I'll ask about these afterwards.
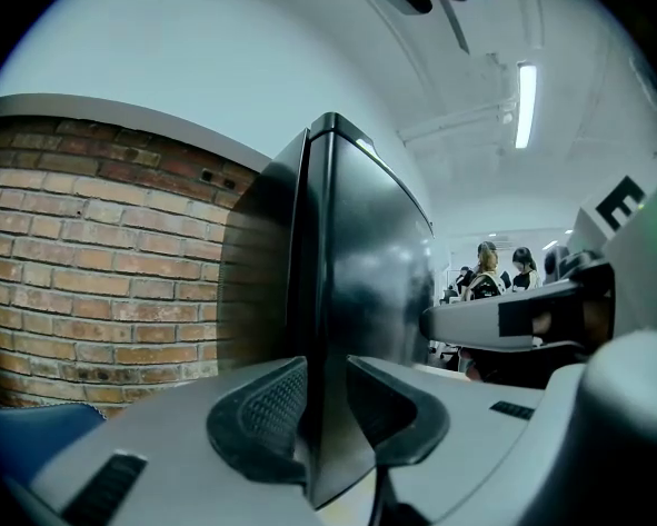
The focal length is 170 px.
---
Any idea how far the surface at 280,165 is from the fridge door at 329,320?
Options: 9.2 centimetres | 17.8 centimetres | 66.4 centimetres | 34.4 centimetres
17.8 centimetres
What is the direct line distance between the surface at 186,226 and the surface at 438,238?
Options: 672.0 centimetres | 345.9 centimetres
345.9 centimetres
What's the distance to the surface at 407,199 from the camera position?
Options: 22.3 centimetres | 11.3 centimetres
22.3 centimetres
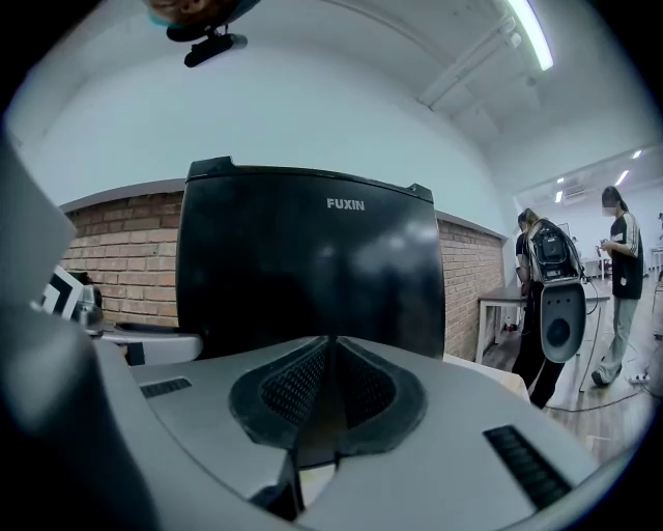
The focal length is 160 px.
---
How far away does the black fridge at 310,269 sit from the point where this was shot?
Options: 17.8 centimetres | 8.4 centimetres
17.8 centimetres
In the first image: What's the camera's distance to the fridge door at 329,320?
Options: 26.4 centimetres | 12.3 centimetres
12.3 centimetres
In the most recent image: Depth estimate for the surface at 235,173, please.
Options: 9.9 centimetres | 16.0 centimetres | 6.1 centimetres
16.0 centimetres
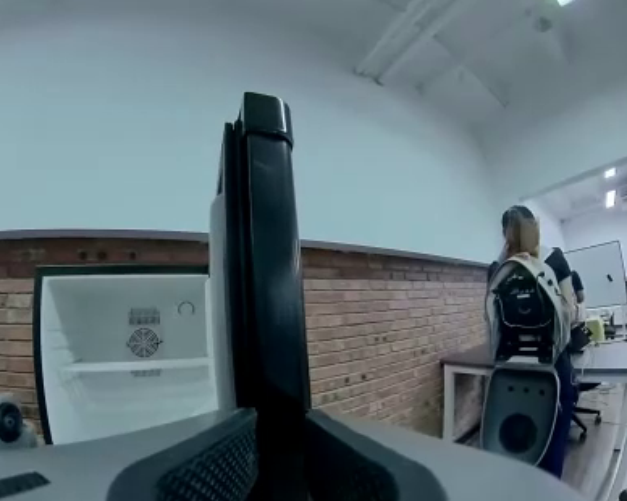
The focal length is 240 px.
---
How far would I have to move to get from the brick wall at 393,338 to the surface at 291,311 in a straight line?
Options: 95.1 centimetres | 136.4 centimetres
136.4 centimetres
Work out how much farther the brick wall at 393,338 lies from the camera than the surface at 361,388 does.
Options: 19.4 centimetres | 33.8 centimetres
19.4 centimetres
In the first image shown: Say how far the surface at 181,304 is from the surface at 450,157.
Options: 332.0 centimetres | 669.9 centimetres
332.0 centimetres
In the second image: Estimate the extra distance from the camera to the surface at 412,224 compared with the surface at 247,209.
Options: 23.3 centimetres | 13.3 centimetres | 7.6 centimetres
7.6 centimetres
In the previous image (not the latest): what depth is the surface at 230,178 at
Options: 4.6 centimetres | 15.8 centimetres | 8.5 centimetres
15.8 centimetres
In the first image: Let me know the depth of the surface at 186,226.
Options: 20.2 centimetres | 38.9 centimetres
38.9 centimetres
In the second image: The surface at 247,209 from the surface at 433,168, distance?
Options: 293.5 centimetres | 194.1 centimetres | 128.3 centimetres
128.3 centimetres
